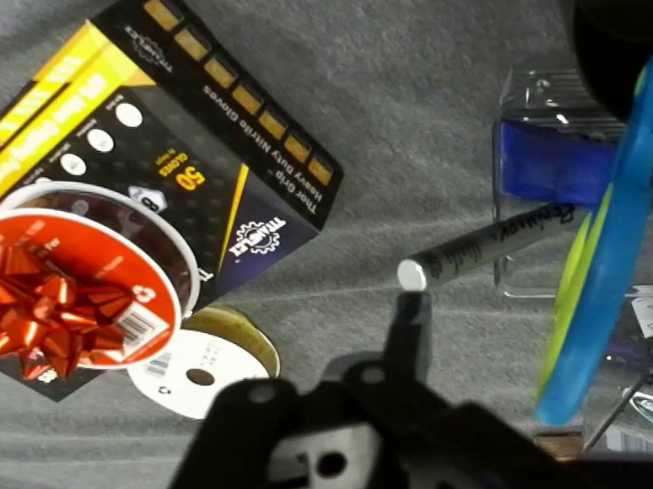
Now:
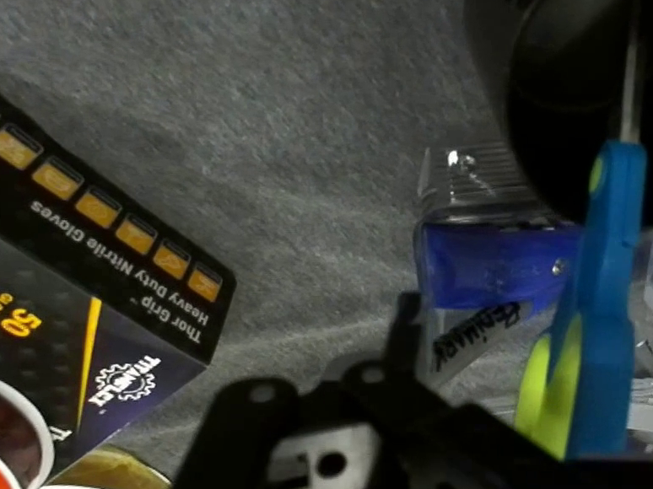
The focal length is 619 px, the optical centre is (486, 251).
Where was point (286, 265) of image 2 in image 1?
[384, 164]
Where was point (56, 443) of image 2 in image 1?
[202, 282]
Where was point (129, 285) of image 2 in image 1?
[267, 160]
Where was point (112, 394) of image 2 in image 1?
[247, 246]
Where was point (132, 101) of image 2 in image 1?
[280, 13]
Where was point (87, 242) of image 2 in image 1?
[239, 122]
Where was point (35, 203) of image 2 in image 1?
[206, 87]
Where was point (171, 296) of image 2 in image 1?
[296, 174]
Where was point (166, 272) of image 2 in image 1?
[293, 156]
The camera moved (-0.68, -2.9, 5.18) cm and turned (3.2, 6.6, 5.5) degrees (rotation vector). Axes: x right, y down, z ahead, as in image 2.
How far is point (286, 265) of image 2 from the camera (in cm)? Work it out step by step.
Same point in image 1: (384, 164)
Lens distortion: small
Corrected for the turn = (384, 164) rotated by (-3.2, -6.6, -5.5) degrees = (303, 211)
Disparity in y = 211 - 265 = -54 px
Pixels from centre = 211 - 251 = -40 px
Depth = (focal length * move down - pixels from centre * move ahead) / disparity = (619 * (-2.9) - (-40) * 5.18) / (-54) = (-1795.1 - (-207.2)) / (-54) = -1587.9 / (-54) = 29.4 cm
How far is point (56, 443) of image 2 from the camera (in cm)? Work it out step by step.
Same point in image 1: (202, 282)
Lens distortion: small
Corrected for the turn = (202, 282) rotated by (-3.2, -6.6, -5.5) degrees = (115, 352)
Disparity in y = 352 - 443 = -91 px
Pixels from centre = 352 - 251 = 101 px
Depth = (focal length * move down - pixels from centre * move ahead) / disparity = (619 * (-2.9) - 101 * 5.18) / (-91) = (-1795.1 - 523.18) / (-91) = -2318.28 / (-91) = 25.5 cm
